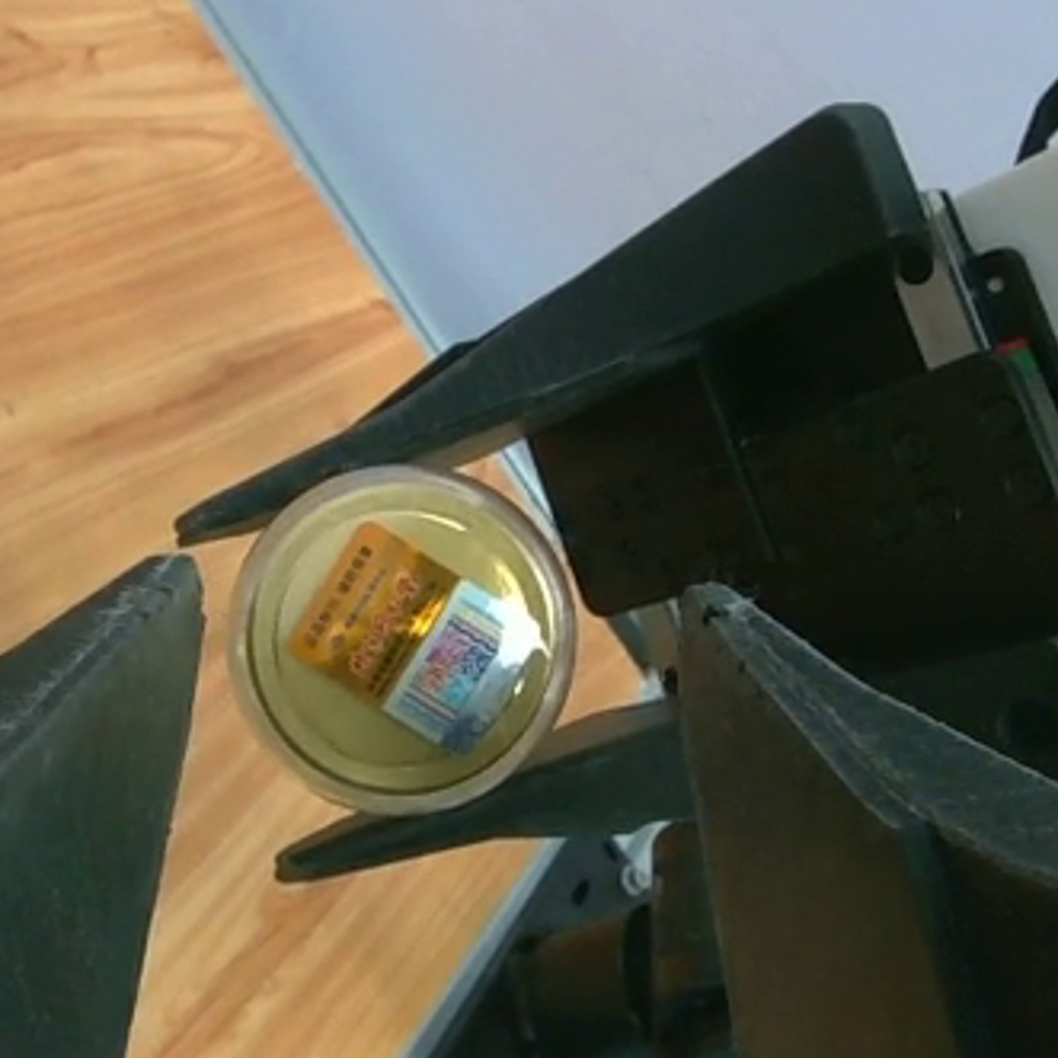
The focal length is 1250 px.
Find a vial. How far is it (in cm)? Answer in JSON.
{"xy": [404, 631], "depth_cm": 14.6}
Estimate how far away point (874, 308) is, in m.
0.19
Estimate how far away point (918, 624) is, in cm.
18.9
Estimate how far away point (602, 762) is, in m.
0.19
